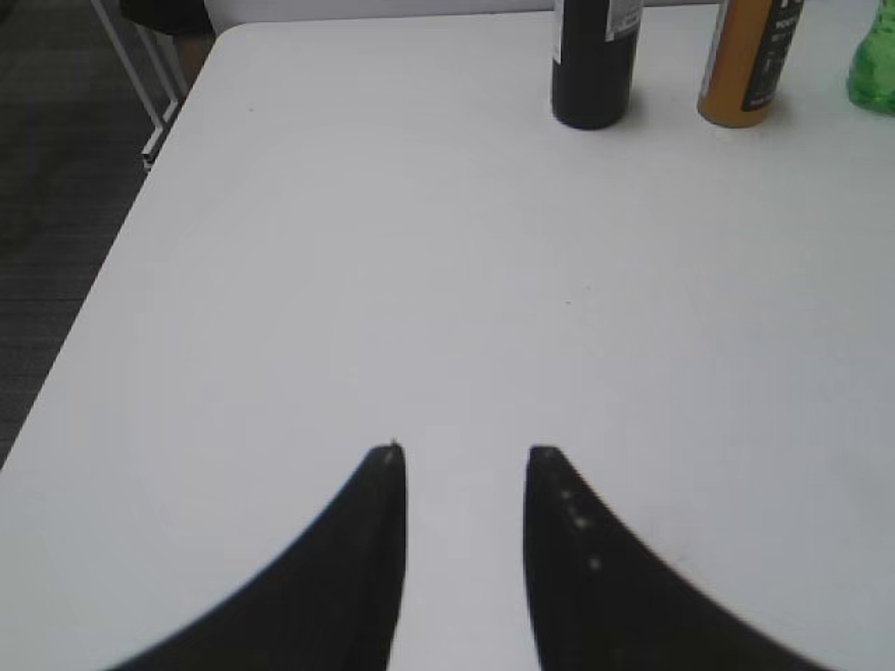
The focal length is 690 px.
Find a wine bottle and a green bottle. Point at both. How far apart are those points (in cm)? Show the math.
Wine bottle: at (597, 65), depth: about 48.4 cm
Green bottle: at (876, 70), depth: about 49.8 cm
Offset across the image: about 20.3 cm
Depth offset = 49.8 - 48.4 = 1.4 cm
Straight-line distance = sqrt(offset across the image^2 + depth offset^2) = sqrt(20.3^2 + 1.4^2) = 20.3 cm
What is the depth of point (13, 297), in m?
1.45
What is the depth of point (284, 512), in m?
0.34
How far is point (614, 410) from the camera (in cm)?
36.6
